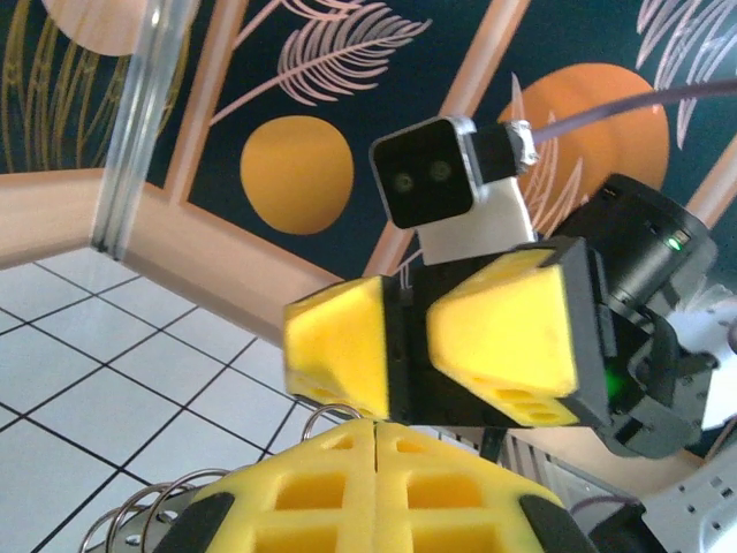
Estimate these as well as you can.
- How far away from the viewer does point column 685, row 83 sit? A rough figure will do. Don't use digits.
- five hundred fifty-nine millimetres
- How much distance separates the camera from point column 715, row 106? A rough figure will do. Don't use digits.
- five hundred sixty millimetres
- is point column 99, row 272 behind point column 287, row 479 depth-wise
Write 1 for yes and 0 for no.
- 1
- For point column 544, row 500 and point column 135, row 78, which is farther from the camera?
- point column 135, row 78
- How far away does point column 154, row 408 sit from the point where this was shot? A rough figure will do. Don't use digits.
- four hundred seventy-two millimetres
